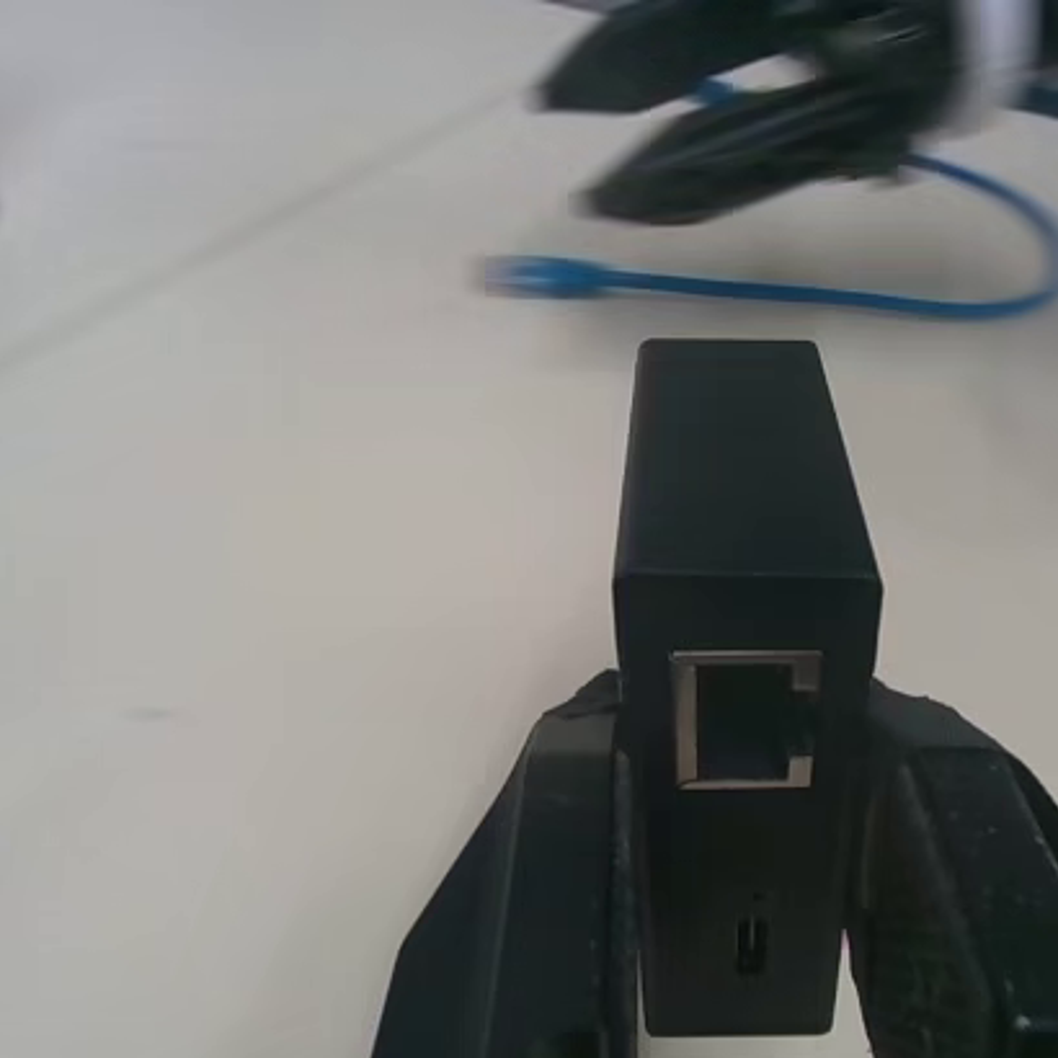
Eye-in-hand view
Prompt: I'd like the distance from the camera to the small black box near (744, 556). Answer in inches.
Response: 3 in

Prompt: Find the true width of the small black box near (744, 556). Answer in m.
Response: 0.02 m

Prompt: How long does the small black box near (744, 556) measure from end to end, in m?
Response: 0.07 m

